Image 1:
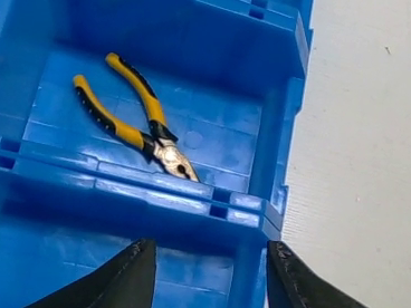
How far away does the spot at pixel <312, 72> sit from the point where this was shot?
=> The spot at pixel <312, 72> has a depth from the camera of 46.2 centimetres.
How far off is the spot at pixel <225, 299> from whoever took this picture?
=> The distance from the camera to the spot at pixel <225, 299> is 38.0 centimetres.
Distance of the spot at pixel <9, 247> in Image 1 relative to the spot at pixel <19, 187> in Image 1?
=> Measured point to point, the spot at pixel <19, 187> in Image 1 and the spot at pixel <9, 247> in Image 1 are 8.0 centimetres apart.
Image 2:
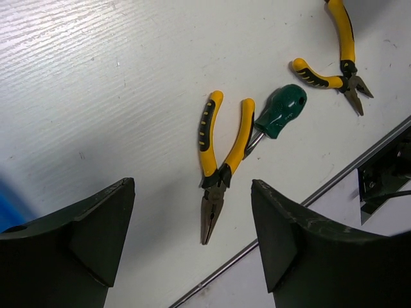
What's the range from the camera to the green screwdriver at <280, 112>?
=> From where the picture was taken, the green screwdriver at <280, 112> is about 25.9 centimetres away.
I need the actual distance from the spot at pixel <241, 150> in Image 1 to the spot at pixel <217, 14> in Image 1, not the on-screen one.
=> The spot at pixel <241, 150> in Image 1 and the spot at pixel <217, 14> in Image 1 sit about 13.4 centimetres from each other.
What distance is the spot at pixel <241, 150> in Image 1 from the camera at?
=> Seen from the camera, the spot at pixel <241, 150> in Image 1 lies at a depth of 42.1 centimetres.
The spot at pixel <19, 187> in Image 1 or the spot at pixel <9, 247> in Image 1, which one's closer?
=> Between the spot at pixel <9, 247> in Image 1 and the spot at pixel <19, 187> in Image 1, the one more in the foreground is the spot at pixel <19, 187> in Image 1.
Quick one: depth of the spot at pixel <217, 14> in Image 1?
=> The scene depth at the spot at pixel <217, 14> in Image 1 is 33.5 centimetres.
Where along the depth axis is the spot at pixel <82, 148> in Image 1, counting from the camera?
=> The spot at pixel <82, 148> in Image 1 has a depth from the camera of 39.1 centimetres.
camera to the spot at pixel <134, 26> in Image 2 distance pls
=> Seen from the camera, the spot at pixel <134, 26> in Image 2 lies at a depth of 20.4 centimetres.
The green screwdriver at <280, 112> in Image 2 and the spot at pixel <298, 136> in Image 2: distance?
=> The Euclidean distance from the green screwdriver at <280, 112> in Image 2 to the spot at pixel <298, 136> in Image 2 measures 7.1 centimetres.
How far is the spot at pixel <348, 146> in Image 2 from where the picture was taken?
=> From where the picture was taken, the spot at pixel <348, 146> in Image 2 is about 36.5 centimetres away.
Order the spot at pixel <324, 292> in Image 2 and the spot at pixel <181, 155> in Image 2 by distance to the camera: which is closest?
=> Looking at the spot at pixel <324, 292> in Image 2 and the spot at pixel <181, 155> in Image 2, the camera sits closer to the spot at pixel <324, 292> in Image 2.
